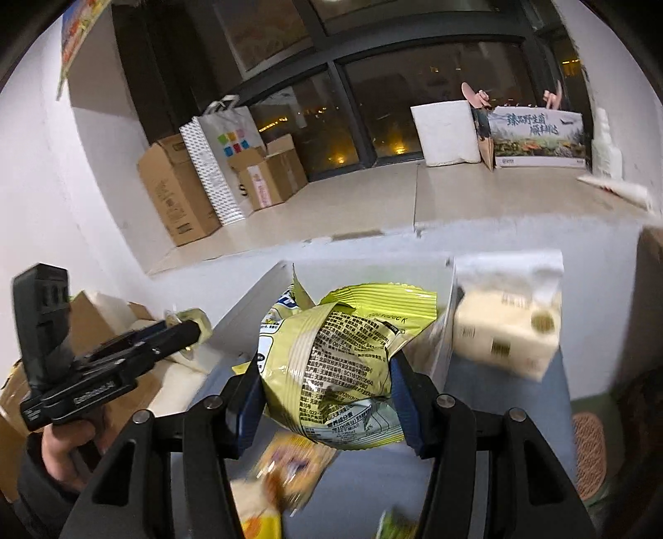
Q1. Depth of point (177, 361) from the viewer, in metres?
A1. That's 0.912 m.

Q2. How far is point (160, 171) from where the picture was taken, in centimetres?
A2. About 67.1 cm.

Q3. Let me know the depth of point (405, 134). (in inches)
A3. 28.5 in, roughly.

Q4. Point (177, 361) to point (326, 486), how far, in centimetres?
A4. roughly 94.0 cm

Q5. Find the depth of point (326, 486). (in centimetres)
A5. I'd estimate 21.8 cm.

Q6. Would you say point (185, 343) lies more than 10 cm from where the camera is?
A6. Yes.

